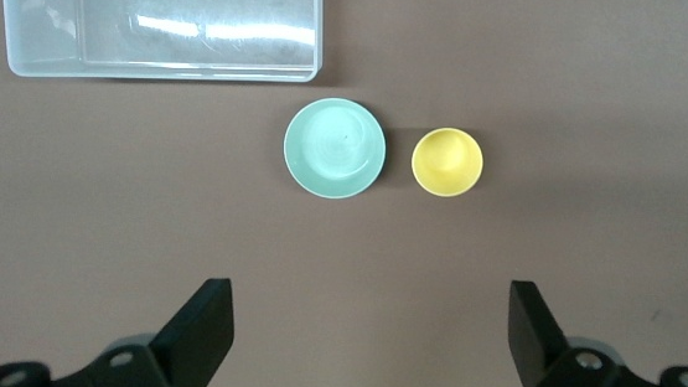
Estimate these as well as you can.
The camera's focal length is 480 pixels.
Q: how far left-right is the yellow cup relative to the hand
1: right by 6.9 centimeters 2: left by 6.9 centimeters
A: 1: right by 6.9 centimeters
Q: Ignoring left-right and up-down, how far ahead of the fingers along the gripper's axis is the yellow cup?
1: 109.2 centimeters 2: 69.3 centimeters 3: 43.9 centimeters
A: 3: 43.9 centimeters
